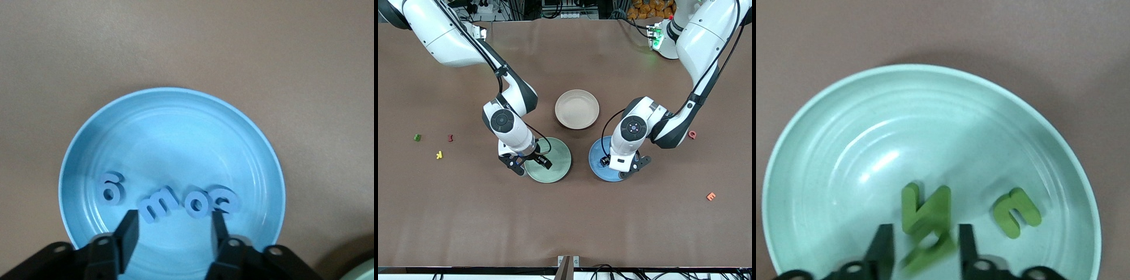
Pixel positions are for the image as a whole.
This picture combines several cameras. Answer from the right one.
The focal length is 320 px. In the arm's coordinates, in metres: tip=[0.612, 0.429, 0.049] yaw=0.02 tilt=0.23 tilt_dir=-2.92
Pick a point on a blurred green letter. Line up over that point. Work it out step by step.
Blurred green letter: pixel (925, 254)
Going straight down, the gripper lands at: (937, 218)
Error right in the image ≈ -0.007 m
Error up in the image ≈ -0.025 m
Image right, in the arm's axes = (cos(yaw), sin(yaw)) = (cos(0.02), sin(0.02)) = (1.000, 0.020)
Image up, in the arm's axes = (-sin(yaw), cos(yaw)) = (-0.020, 1.000)
Move = error right * image right + error up * image up = -0.007 * (1.000, 0.020) + (-0.025) * (-0.020, 1.000) = (-0.007, -0.025) m
Target = tip + move = (0.612, 0.429) + (-0.007, -0.025) = (0.605, 0.404) m
Distance to move = sqrt((-0.007)^2 + (-0.025)^2) = 0.026 m
Lined up before moving (within 0.02 m)? 0.026 >= 0.02, so no
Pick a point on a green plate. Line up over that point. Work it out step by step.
Green plate: pixel (848, 140)
Going straight down, the gripper lands at: (937, 218)
Error right in the image ≈ -0.058 m
Error up in the image ≈ 0.045 m
Image right, in the arm's axes = (cos(yaw), sin(yaw)) = (cos(0.02), sin(0.02)) = (1.000, 0.020)
Image up, in the arm's axes = (-sin(yaw), cos(yaw)) = (-0.020, 1.000)
Move = error right * image right + error up * image up = -0.058 * (1.000, 0.020) + 0.045 * (-0.020, 1.000) = (-0.059, 0.044) m
Target = tip + move = (0.612, 0.429) + (-0.059, 0.044) = (0.553, 0.473) m
Distance to move = sqrt((-0.059)^2 + 0.044^2) = 0.074 m
Lined up before moving (within 0.02 m)? 0.074 >= 0.02, so no
